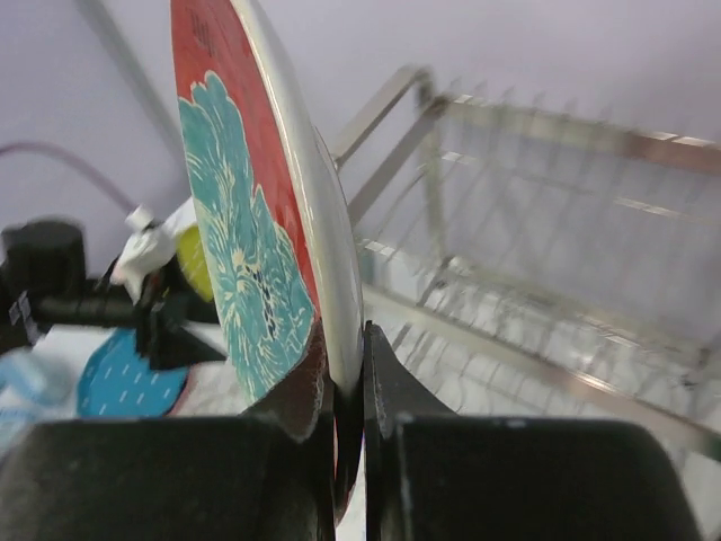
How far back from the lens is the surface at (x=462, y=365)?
0.672 meters.

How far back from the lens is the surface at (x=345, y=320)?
0.093 meters.

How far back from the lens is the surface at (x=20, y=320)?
0.431 meters.

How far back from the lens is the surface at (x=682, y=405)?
0.587 meters.

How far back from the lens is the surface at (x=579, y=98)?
0.421 meters.

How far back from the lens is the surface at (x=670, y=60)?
0.355 meters.

